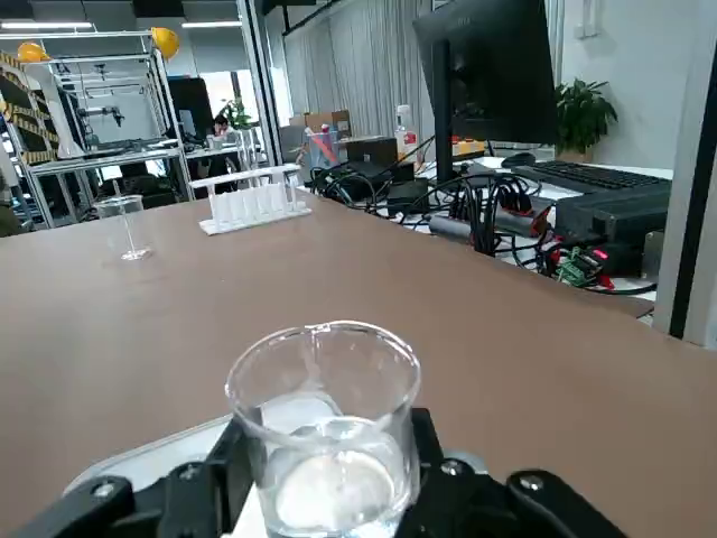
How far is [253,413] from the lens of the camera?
159 millimetres

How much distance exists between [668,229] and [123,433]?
0.423m

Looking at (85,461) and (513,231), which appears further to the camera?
(513,231)

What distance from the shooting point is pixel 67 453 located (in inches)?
11.58

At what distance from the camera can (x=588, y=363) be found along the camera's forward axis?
324 millimetres

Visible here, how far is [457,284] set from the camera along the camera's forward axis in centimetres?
49.0

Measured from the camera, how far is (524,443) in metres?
0.258

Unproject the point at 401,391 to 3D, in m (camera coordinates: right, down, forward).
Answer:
(0.015, 0.044, 0.159)

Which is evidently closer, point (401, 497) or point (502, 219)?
point (401, 497)

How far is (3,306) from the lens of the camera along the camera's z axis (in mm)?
588

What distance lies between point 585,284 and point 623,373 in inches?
7.05

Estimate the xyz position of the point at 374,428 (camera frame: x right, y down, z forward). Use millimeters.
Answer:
(4, 48, 132)

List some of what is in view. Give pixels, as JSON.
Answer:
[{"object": "small beaker", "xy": [325, 432]}]

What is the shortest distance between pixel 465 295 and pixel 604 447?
22.8 cm

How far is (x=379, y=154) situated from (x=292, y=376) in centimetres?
104.5

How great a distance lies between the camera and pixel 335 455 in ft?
0.444

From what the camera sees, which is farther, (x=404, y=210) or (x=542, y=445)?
(x=404, y=210)

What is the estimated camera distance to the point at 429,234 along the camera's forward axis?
0.681 metres
